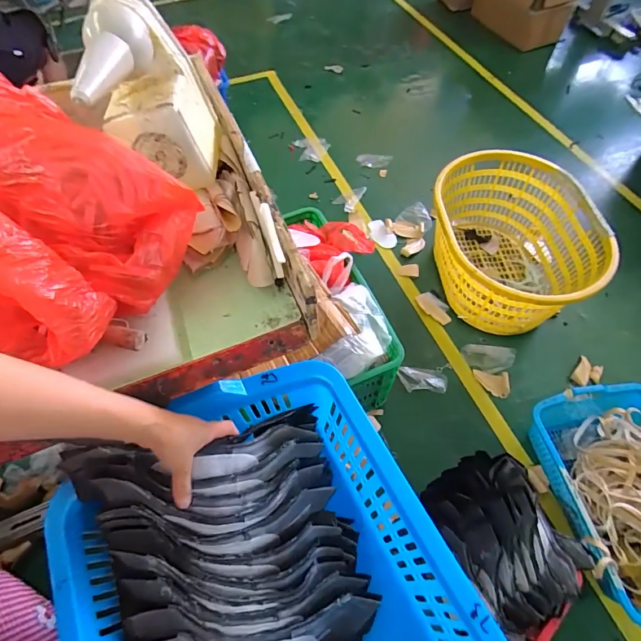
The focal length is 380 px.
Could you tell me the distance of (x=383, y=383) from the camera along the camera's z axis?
1015mm

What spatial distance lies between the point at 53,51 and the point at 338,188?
123.0 centimetres

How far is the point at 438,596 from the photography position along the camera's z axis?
458 millimetres

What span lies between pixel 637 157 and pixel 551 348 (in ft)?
4.385

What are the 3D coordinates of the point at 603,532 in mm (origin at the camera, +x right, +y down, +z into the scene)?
(686, 514, 925)

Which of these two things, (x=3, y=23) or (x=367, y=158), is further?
(x=367, y=158)

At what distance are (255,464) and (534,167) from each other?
4.631 feet

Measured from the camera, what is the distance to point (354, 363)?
2.932 ft

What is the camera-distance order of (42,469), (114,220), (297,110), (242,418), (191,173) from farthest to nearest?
1. (297,110)
2. (42,469)
3. (242,418)
4. (191,173)
5. (114,220)

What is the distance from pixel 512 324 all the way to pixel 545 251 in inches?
17.20

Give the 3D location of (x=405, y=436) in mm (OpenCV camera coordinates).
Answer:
(275, 373, 1226)

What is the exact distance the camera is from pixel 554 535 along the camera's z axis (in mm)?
866

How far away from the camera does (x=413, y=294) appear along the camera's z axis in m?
1.408

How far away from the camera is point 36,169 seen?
0.362 m

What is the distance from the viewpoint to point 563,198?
133.4cm

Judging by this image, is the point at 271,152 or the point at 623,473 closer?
the point at 623,473

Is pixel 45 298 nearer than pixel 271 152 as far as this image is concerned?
Yes

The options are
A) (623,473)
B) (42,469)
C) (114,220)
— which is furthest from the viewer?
(42,469)

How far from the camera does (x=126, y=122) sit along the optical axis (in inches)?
17.95

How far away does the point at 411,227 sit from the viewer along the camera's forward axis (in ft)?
5.146

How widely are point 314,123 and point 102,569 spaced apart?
2131 millimetres

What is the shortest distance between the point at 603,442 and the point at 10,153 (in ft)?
4.525

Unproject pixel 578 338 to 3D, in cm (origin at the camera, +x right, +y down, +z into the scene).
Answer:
(88.1, 6.1, 130.2)
